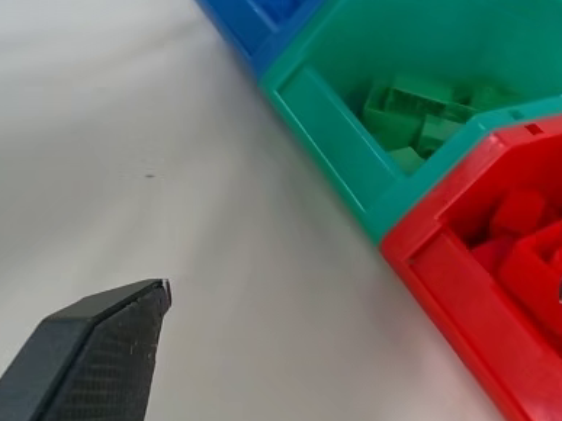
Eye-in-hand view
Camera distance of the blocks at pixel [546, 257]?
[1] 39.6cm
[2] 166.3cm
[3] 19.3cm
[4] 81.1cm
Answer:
3
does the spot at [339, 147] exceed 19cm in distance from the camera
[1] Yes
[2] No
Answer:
1
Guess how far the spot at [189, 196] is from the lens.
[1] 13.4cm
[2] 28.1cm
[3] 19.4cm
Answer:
2
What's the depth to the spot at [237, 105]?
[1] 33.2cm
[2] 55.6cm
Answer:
1
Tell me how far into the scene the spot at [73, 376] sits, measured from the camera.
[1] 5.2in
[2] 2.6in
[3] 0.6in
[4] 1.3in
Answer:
2
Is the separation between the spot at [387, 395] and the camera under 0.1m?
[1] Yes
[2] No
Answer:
2
